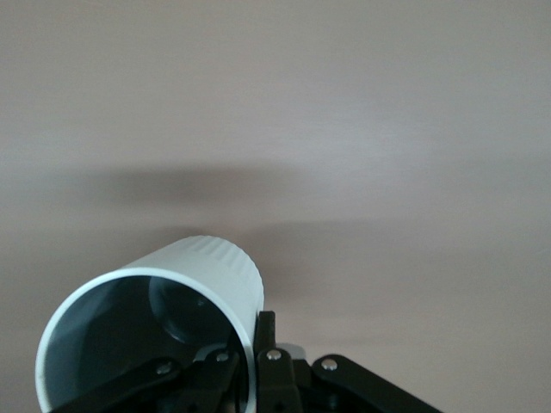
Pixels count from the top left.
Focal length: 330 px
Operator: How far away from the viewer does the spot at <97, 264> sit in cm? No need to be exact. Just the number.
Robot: 27
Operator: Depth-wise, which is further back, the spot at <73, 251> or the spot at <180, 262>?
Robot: spot at <73, 251>
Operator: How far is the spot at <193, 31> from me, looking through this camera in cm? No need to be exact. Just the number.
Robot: 25
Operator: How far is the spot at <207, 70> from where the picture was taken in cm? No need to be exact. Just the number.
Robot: 25
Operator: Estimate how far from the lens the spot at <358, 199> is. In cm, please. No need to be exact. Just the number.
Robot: 27
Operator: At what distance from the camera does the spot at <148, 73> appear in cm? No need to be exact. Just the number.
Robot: 25
